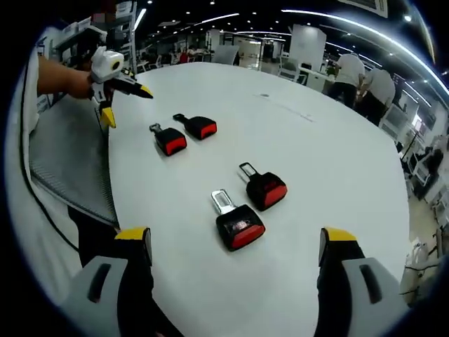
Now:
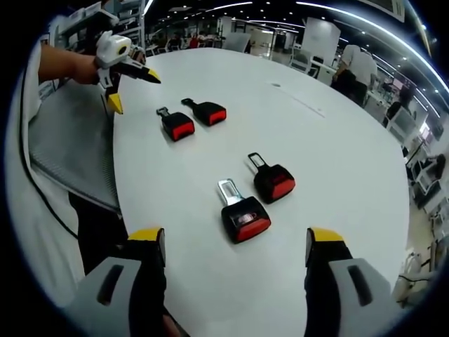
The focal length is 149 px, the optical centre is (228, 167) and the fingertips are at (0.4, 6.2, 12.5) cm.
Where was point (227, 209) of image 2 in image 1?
[221, 218]
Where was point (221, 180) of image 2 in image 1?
[214, 191]
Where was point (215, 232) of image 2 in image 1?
[210, 241]
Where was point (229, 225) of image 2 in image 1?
[224, 234]
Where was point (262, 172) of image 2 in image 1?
[253, 180]
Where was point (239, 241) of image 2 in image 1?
[235, 249]
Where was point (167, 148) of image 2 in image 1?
[161, 163]
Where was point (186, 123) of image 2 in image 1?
[178, 138]
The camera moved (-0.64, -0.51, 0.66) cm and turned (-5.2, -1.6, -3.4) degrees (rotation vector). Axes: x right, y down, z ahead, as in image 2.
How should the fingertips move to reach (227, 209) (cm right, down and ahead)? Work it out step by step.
Match in image 1: (221, 218)
Lens distortion: small
Corrected for the turn = (221, 218) rotated by (5.2, 1.6, 3.4) degrees = (223, 203)
Parallax in y = 203 - 209 = -6 px, too small to triangulate
Depth ≈ 17.6 cm
Right of the camera = (x - centre x) × depth / focal length = (227 - 228) × 17.6 / 149 = -0.1 cm
Down from the camera = (y - centre y) × depth / focal length = (209 - 167) × 17.6 / 149 = 5.0 cm
Offset = (right, down, depth) - fingertips = (-0.1, 5.0, 17.6) - (0.4, 6.2, 12.5) = (-0.5, -1.2, 5.1) cm
Is that point where the fingertips would close? no
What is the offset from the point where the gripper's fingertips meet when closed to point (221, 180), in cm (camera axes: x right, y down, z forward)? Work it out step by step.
Match in image 1: (214, 191)
Lens distortion: small
Corrected for the turn = (214, 191) rotated by (5.2, 1.6, 3.4) degrees = (217, 177)
Parallax in x = 217 - 221 = -4 px, too small to triangulate
Depth ≈ 23.0 cm
Right of the camera = (x - centre x) × depth / focal length = (221 - 228) × 23.0 / 149 = -1.1 cm
Down from the camera = (y - centre y) × depth / focal length = (180 - 167) × 23.0 / 149 = 2.0 cm
Offset = (right, down, depth) - fingertips = (-1.1, 2.0, 23.0) - (0.4, 6.2, 12.5) = (-1.5, -4.2, 10.5) cm
Is that point where the fingertips would close? no
